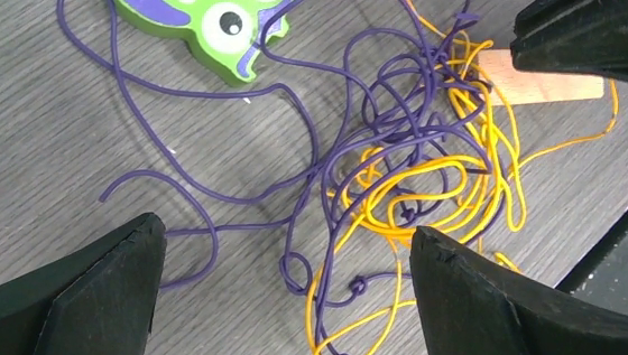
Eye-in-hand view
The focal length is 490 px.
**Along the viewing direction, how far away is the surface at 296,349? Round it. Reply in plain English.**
Relative to the camera, the surface at 296,349 sits at a depth of 0.20 m.

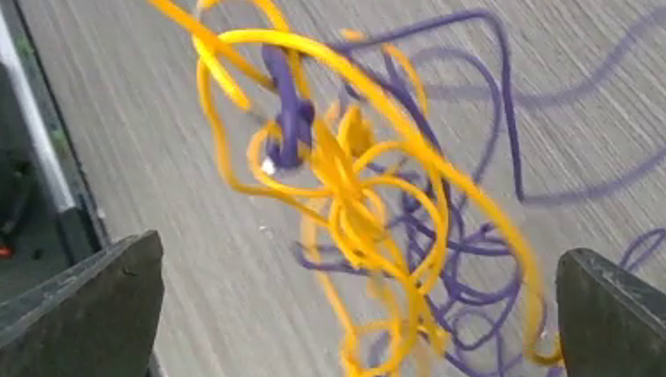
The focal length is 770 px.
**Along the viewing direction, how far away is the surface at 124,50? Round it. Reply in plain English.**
Relative to the camera, the surface at 124,50 sits at a depth of 0.47 m.

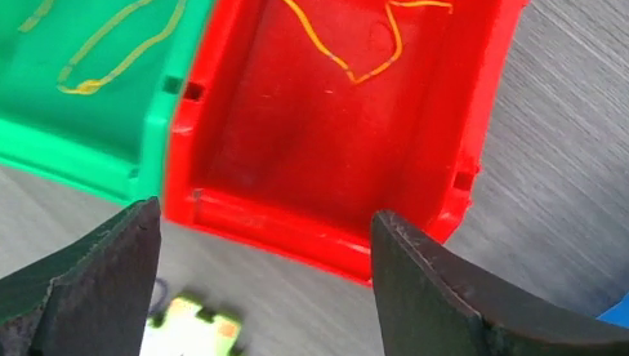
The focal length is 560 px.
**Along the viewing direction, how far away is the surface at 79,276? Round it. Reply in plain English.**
Relative to the camera, the surface at 79,276 sits at a depth of 0.09 m.

